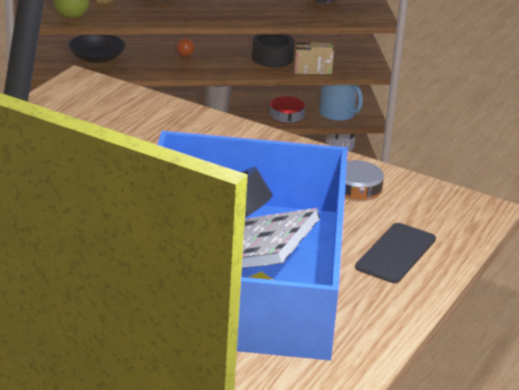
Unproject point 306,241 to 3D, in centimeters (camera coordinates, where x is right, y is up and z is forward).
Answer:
(7.5, -7.4, 216.9)

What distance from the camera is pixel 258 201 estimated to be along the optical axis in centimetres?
201.3

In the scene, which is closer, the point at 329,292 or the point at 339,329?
the point at 329,292

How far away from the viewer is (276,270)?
6.870 ft

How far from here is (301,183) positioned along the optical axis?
2.23 m

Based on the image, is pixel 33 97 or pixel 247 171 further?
pixel 33 97

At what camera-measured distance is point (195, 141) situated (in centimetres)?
220.5

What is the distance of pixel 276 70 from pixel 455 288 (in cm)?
127.1

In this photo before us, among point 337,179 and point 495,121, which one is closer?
point 337,179

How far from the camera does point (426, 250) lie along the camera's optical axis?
2.17 metres

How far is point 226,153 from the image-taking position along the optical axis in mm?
2211

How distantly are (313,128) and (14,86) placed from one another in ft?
3.97

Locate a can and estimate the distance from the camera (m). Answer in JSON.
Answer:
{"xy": [362, 180], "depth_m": 2.279}

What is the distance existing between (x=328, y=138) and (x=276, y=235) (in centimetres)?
152.2

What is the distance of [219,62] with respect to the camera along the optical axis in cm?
326.9

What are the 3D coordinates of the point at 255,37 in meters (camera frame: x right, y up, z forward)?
(-0.009, 0.376, 3.288)

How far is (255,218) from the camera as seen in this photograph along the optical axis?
2.05m

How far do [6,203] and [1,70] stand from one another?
2.79 m
